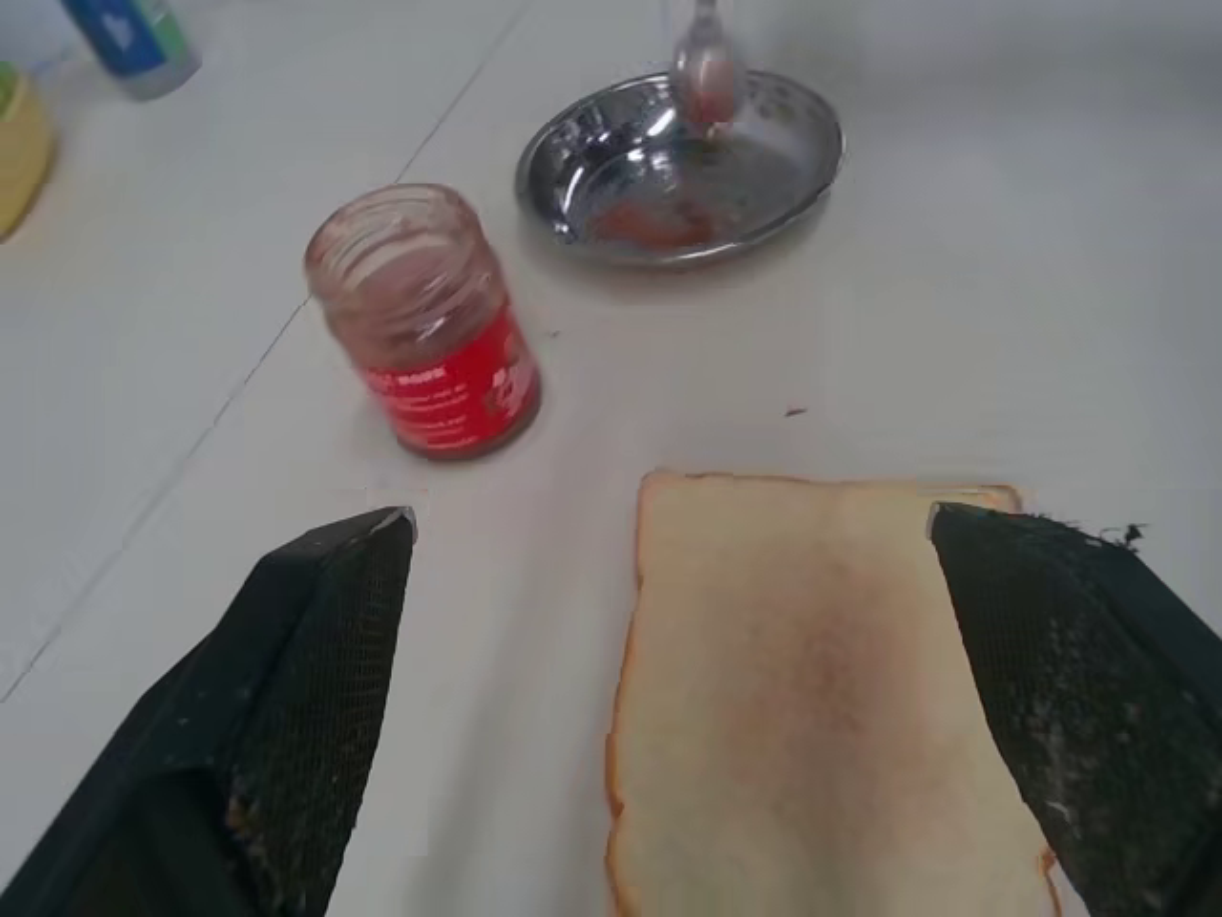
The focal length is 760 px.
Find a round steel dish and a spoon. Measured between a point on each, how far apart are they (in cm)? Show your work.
Round steel dish: pixel (621, 182), depth: about 34.4 cm
Spoon: pixel (707, 71), depth: about 34.1 cm
Difference across the image: about 6.4 cm
Depth difference = 34.4 - 34.1 = 0.3 cm
Total distance = sqrt(difference across the image^2 + depth difference^2) = sqrt(6.4^2 + 0.3^2) = 6.4 cm
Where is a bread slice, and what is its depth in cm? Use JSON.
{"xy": [804, 763], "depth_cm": 17.3}
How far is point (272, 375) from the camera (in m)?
0.311
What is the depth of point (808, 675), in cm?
18.5
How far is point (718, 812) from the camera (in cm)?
17.0
